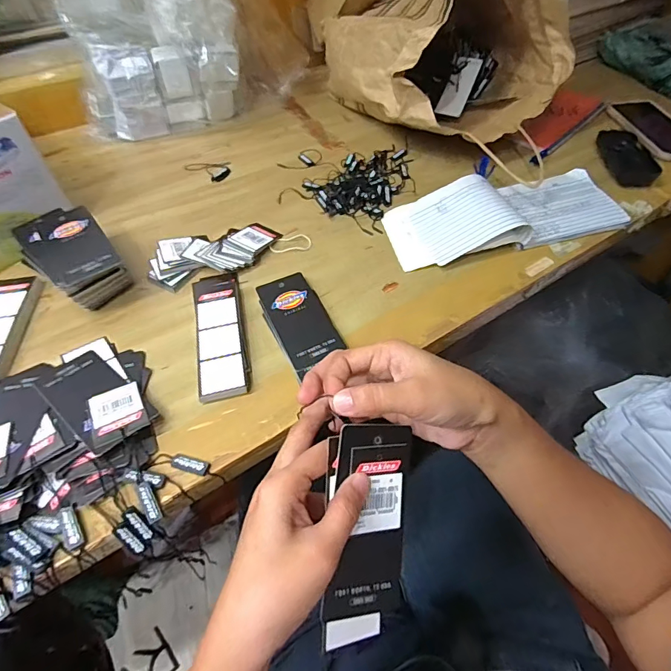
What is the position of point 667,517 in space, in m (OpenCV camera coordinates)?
(0.499, 0.268, 0.636)

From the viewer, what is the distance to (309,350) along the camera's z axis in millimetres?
384

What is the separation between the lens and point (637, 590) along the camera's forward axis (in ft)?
0.945

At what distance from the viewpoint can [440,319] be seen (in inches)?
16.05

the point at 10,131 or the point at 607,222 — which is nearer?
the point at 10,131

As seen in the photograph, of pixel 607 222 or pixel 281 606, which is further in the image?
pixel 607 222

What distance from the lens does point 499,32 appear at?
0.591m

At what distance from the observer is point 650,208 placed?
486 mm

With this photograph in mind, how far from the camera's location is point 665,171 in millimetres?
522

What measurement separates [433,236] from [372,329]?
0.137 meters

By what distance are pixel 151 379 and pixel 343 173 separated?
34.4 centimetres

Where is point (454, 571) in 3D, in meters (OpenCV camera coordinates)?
(0.127, 0.244, 0.468)

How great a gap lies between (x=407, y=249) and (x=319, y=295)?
0.372 feet

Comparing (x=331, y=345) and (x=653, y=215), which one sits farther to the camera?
(x=653, y=215)

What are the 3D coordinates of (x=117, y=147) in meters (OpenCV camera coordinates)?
(-0.310, -0.273, 0.614)

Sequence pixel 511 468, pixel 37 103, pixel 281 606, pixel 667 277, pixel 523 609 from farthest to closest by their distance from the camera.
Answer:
pixel 667 277
pixel 37 103
pixel 523 609
pixel 511 468
pixel 281 606

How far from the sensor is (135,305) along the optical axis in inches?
17.34

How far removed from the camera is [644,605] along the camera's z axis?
0.950 feet

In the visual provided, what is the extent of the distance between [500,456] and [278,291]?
0.254 meters

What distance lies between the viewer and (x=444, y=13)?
1.434 feet

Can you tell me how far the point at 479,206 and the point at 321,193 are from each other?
7.66 inches

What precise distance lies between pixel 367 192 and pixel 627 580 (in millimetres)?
435

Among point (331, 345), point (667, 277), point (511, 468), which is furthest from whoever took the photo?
point (667, 277)
